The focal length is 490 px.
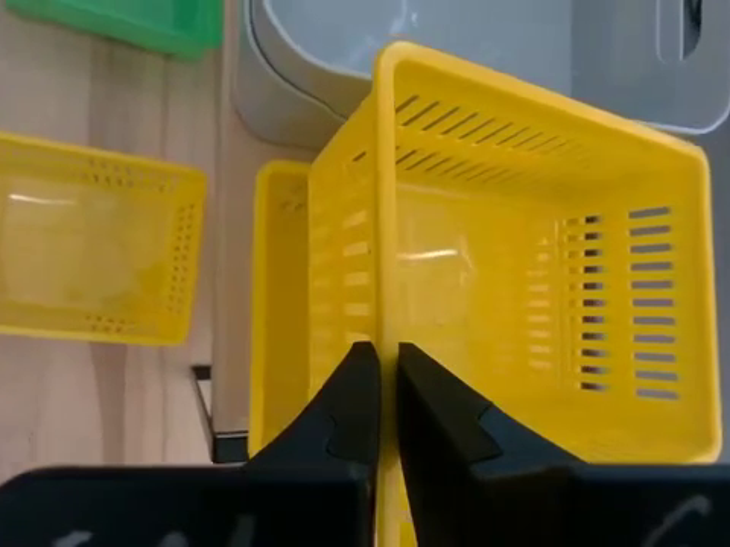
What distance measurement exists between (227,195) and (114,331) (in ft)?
0.45

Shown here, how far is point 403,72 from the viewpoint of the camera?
12.5 centimetres

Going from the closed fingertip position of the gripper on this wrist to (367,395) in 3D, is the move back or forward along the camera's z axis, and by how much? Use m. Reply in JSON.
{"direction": "back", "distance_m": 0.031}

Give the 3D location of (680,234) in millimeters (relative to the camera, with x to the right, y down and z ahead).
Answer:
(124, -15, 198)

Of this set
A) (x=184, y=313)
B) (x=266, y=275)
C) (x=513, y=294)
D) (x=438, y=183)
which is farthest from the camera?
(x=184, y=313)

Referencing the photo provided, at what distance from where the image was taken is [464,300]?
0.22 m

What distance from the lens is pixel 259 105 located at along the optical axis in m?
0.21

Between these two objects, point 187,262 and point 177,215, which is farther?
point 177,215

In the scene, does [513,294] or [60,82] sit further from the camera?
[60,82]

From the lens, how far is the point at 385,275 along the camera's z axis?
0.348ft

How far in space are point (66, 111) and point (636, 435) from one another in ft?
1.27

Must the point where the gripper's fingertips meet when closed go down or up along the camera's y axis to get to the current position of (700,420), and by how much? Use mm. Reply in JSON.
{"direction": "down", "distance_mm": 37}

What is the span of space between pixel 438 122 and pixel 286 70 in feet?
0.18

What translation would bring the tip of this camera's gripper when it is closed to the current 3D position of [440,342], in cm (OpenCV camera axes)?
(2.7, 1.0, 10.6)

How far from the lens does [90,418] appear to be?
0.34 meters

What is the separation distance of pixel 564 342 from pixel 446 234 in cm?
7.9

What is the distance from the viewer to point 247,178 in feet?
0.77

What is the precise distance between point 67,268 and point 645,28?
0.37m

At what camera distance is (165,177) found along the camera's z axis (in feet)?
1.04

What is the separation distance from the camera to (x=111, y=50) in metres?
0.34

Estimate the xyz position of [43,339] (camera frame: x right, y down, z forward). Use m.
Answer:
(-0.220, 0.045, 0.324)

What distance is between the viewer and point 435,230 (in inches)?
8.34

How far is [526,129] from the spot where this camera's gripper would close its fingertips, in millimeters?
97

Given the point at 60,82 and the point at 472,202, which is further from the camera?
the point at 60,82

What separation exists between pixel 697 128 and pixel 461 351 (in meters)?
0.14

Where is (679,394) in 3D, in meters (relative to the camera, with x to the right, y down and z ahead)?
(0.125, 0.048, 0.200)

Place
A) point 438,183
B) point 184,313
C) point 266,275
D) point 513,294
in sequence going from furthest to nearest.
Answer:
point 184,313 > point 513,294 > point 438,183 > point 266,275
